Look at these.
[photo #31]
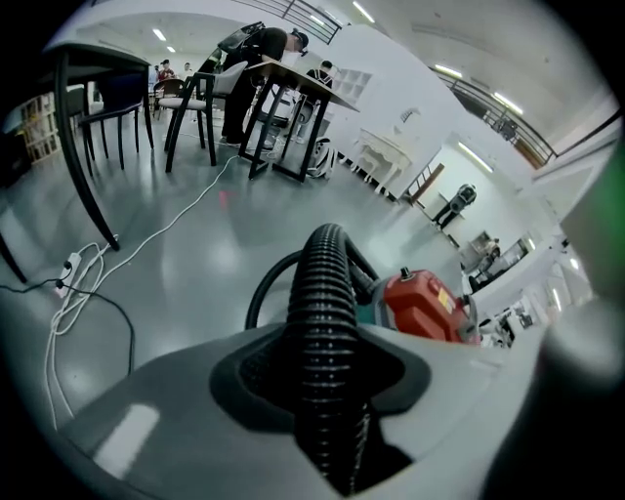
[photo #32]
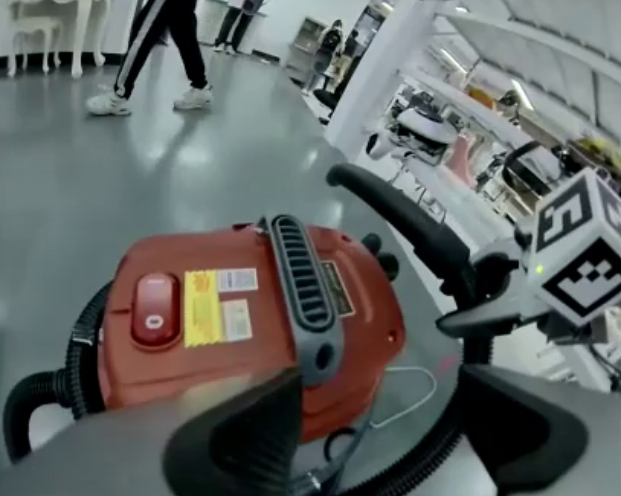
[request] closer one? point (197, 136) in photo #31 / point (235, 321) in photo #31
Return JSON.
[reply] {"result": "point (235, 321) in photo #31"}
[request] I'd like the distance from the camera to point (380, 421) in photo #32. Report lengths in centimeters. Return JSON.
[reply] {"result_cm": 48.5}
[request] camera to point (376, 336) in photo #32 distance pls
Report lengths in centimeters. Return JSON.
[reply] {"result_cm": 17.8}
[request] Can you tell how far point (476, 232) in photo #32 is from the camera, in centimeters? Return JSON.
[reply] {"result_cm": 71.7}
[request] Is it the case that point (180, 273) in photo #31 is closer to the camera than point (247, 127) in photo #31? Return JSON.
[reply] {"result": true}
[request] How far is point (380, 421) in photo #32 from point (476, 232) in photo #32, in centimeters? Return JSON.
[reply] {"result_cm": 73.2}
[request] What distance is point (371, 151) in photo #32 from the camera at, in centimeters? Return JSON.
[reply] {"result_cm": 122.7}
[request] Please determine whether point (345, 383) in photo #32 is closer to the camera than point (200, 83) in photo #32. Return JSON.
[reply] {"result": true}
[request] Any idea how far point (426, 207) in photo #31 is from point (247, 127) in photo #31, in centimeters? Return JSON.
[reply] {"result_cm": 464.8}
